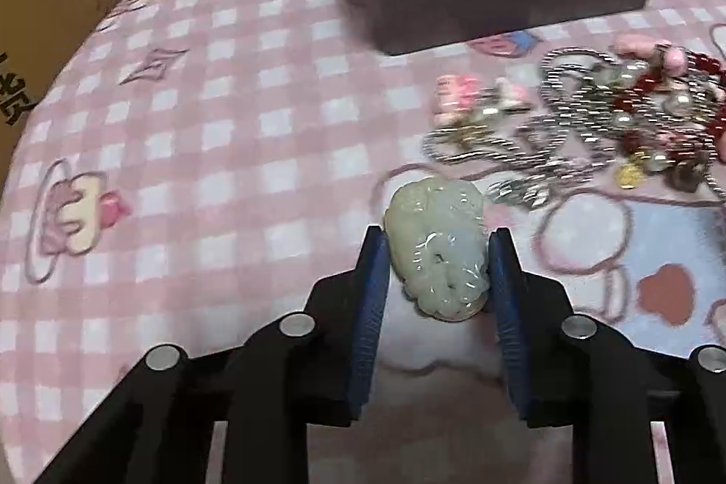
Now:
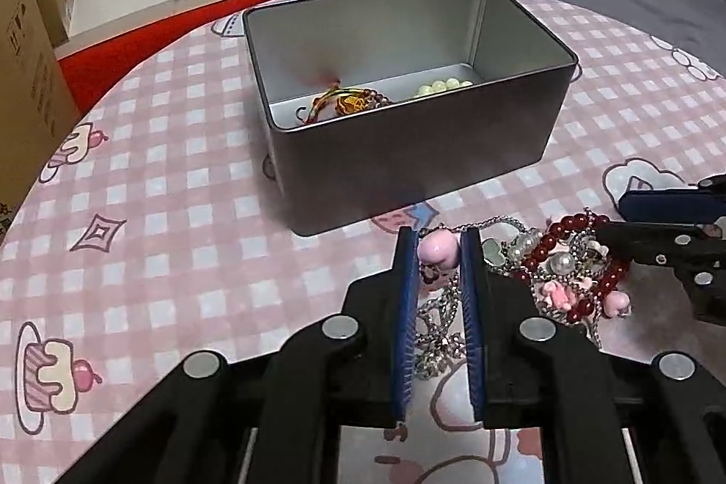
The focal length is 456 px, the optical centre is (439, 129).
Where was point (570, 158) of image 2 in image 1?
[674, 11]
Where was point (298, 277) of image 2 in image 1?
[380, 94]
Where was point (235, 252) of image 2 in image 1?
[309, 72]
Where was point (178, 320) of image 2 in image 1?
[234, 140]
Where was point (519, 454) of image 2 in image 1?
[639, 310]
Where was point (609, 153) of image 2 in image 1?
[713, 14]
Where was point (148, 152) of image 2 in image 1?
out of view
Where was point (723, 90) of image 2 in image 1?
out of view
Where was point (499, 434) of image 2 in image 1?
[616, 282]
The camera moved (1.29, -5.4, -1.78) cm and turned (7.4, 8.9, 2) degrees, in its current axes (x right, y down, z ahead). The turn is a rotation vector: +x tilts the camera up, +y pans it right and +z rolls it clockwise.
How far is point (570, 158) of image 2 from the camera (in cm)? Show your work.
Same point in image 1: (674, 11)
Lens distortion: too large to triangulate
Depth ~ 25.3 cm
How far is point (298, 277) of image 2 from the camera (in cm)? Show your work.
Same point in image 1: (380, 94)
Lens distortion: too large to triangulate
Depth ~ 18.0 cm
